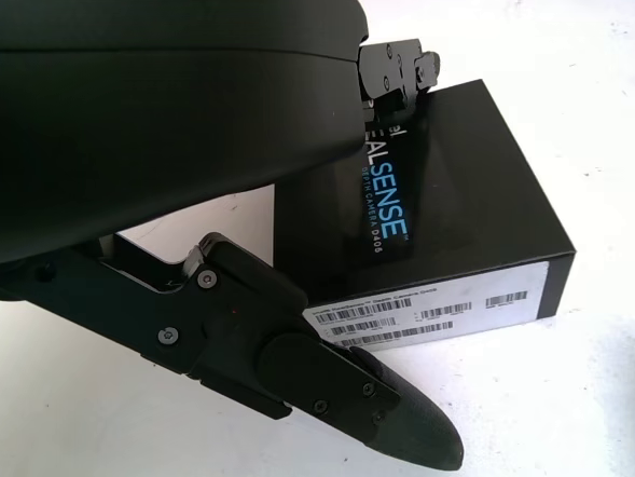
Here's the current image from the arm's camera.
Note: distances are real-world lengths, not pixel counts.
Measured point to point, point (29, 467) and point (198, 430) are 9.1 cm apart.
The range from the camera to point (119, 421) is 20.5 cm.
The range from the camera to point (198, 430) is 19.1 cm.
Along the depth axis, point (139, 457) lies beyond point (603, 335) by 3.5 cm.
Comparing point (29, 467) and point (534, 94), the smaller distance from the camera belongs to point (29, 467).
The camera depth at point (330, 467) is 16.6 cm.
